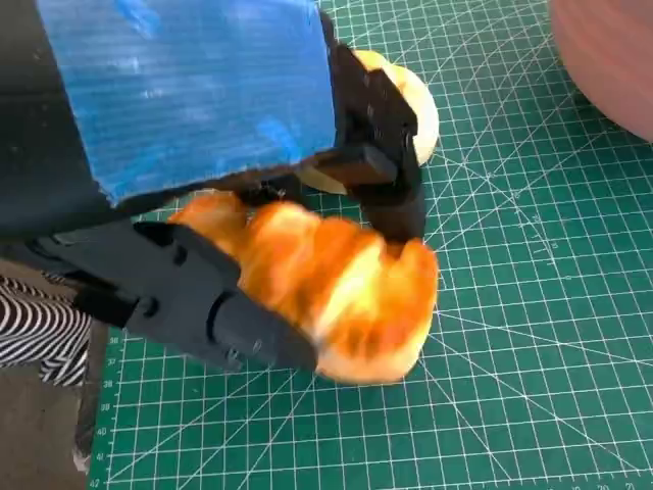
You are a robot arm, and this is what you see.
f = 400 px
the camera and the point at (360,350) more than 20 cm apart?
no
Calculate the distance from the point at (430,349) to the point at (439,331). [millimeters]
Close to 9 mm.
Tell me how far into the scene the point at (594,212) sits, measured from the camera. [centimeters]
Somewhere near 19.4 cm.
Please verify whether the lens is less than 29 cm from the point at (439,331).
yes
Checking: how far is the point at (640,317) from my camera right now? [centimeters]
The depth is 17.2 cm.
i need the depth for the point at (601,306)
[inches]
Estimated at 6.9 in.
